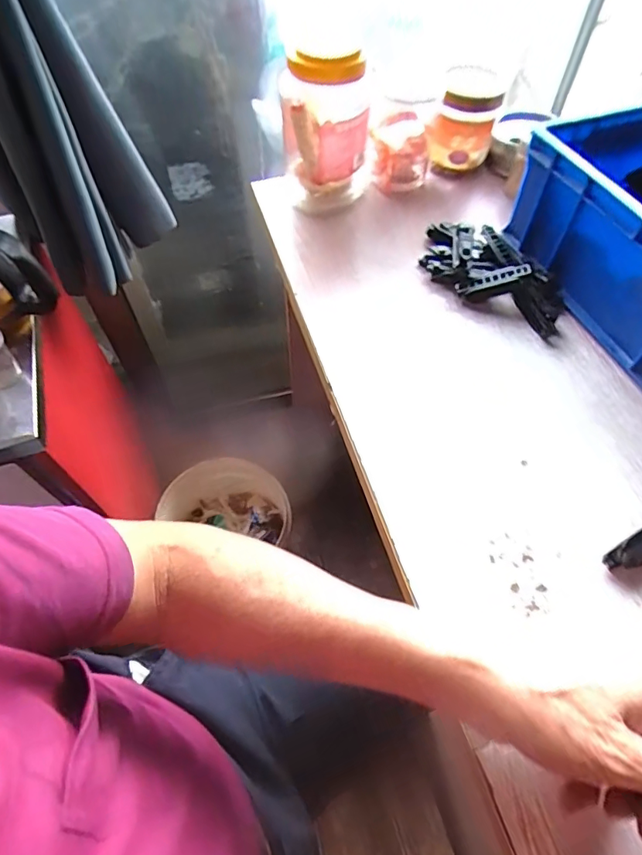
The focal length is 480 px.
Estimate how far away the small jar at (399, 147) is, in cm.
60.1
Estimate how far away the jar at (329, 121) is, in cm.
54.8
